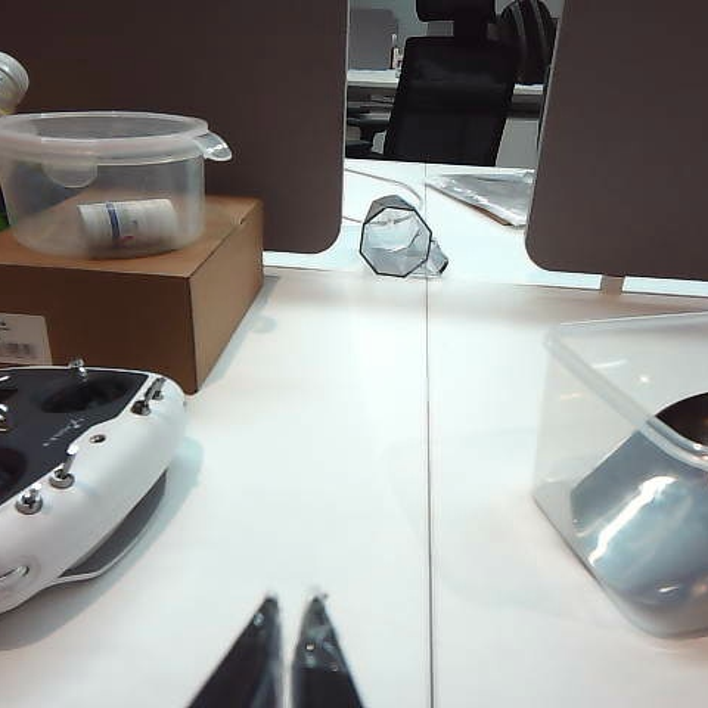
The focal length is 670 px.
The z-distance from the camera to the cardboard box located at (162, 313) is 47.3 centimeters.
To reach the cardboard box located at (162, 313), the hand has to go left.
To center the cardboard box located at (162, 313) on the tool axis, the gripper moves 13.4 centimeters left and 12.4 centimeters down.
